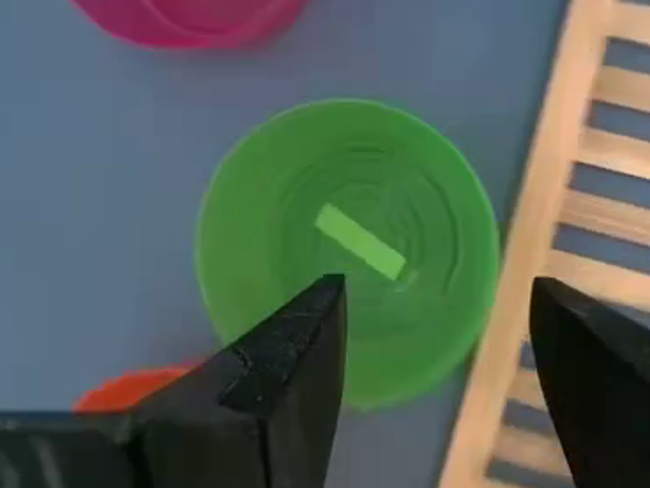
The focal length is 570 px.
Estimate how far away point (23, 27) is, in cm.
26.3
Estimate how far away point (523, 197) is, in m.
0.233
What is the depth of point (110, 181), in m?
0.260
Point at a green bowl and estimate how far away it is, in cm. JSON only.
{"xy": [347, 193], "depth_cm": 25.2}
